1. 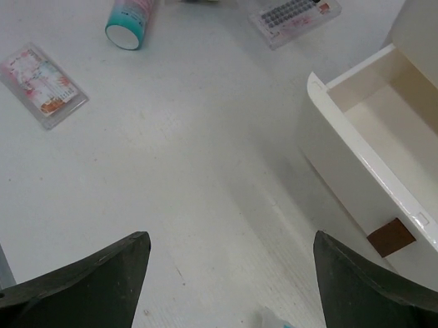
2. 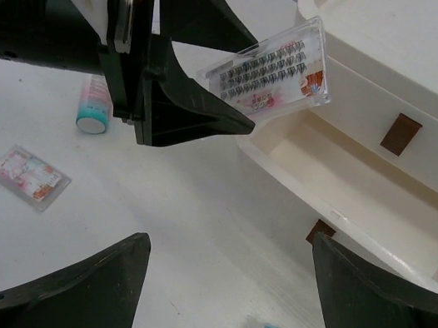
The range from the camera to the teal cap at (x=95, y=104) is 50 centimetres.
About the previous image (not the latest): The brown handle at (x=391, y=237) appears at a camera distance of 24 centimetres.
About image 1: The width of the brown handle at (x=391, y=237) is 2 centimetres.
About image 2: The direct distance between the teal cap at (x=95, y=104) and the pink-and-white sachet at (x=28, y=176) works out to 15 centimetres.
